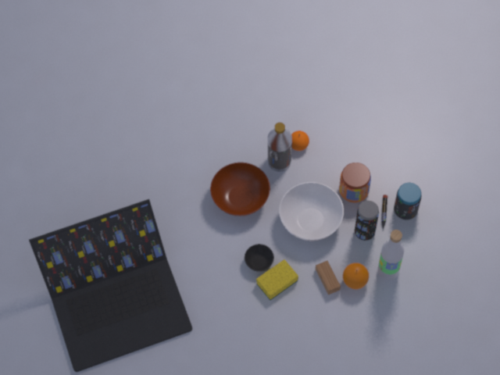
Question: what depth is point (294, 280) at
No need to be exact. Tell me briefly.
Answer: Roughly 3.1 metres.

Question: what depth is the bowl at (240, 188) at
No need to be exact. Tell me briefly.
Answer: Roughly 3.2 metres.

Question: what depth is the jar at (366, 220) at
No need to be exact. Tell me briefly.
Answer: Roughly 3.1 metres.

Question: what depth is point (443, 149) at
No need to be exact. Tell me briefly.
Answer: Roughly 3.3 metres.

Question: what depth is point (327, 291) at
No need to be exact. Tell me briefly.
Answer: Roughly 3.1 metres.

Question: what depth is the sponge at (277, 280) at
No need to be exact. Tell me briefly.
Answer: Roughly 3.1 metres.

